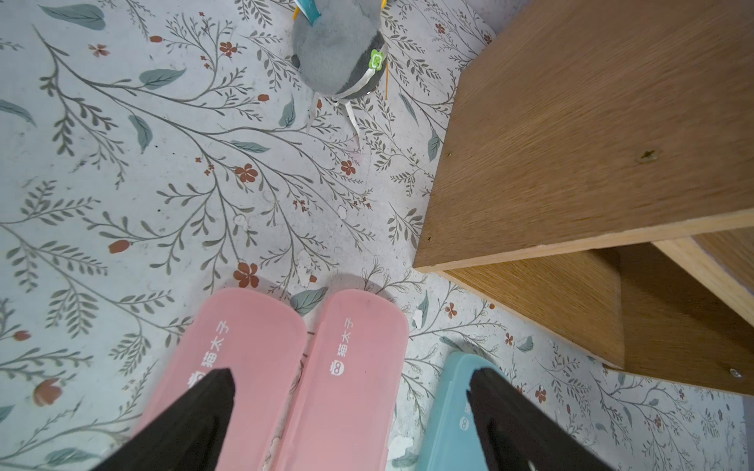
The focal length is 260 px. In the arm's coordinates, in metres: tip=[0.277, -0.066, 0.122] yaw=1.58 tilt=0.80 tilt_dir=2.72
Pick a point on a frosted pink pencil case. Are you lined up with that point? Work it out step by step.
Frosted pink pencil case: at (336, 432)
Going straight down, the gripper lands at: (301, 343)
Error right in the picture ≈ 0.025 m
Error up in the picture ≈ -0.055 m
Picture right, in the arm's axes = (cos(yaw), sin(yaw)) = (cos(1.58), sin(1.58)) = (-0.009, 1.000)
Picture up, in the arm's axes = (-sin(yaw), cos(yaw)) = (-1.000, -0.009)
Move = error right · picture right + error up · picture up = 0.025 · (-0.009, 1.000) + (-0.055) · (-1.000, -0.009) = (0.055, 0.025) m
New position = tip + move = (0.277, -0.066) + (0.055, 0.025) = (0.332, -0.041) m
Distance to move = √(0.055² + 0.025²) = 0.060 m
Lined up (within 0.02 m)? 0.060 ≥ 0.02, so no
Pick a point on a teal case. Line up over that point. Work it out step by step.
Teal case: at (451, 448)
Going straight down, the gripper lands at: (301, 343)
Error right in the picture ≈ 0.133 m
Error up in the picture ≈ -0.087 m
Picture right, in the arm's axes = (cos(yaw), sin(yaw)) = (cos(1.58), sin(1.58)) = (-0.009, 1.000)
Picture up, in the arm's axes = (-sin(yaw), cos(yaw)) = (-1.000, -0.009)
Move = error right · picture right + error up · picture up = 0.133 · (-0.009, 1.000) + (-0.087) · (-1.000, -0.009) = (0.086, 0.134) m
New position = tip + move = (0.277, -0.066) + (0.086, 0.134) = (0.363, 0.068) m
Distance to move = √(0.086² + 0.134²) = 0.159 m
Already lined up (within 0.02 m)? 0.159 ≥ 0.02, so no
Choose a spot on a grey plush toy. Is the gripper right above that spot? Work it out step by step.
Grey plush toy: at (339, 56)
Going straight down, the gripper lands at: (301, 343)
Error right in the picture ≈ 0.010 m
Error up in the picture ≈ 0.194 m
Picture right, in the arm's axes = (cos(yaw), sin(yaw)) = (cos(1.58), sin(1.58)) = (-0.009, 1.000)
Picture up, in the arm's axes = (-sin(yaw), cos(yaw)) = (-1.000, -0.009)
Move = error right · picture right + error up · picture up = 0.010 · (-0.009, 1.000) + 0.194 · (-1.000, -0.009) = (-0.194, 0.008) m
New position = tip + move = (0.277, -0.066) + (-0.194, 0.008) = (0.083, -0.058) m
Distance to move = √((-0.194)² + 0.008²) = 0.194 m
Lined up (within 0.02 m)? 0.194 ≥ 0.02, so no
